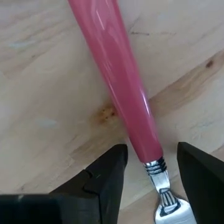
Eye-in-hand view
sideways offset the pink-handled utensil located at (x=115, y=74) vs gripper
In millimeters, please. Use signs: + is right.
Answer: -16
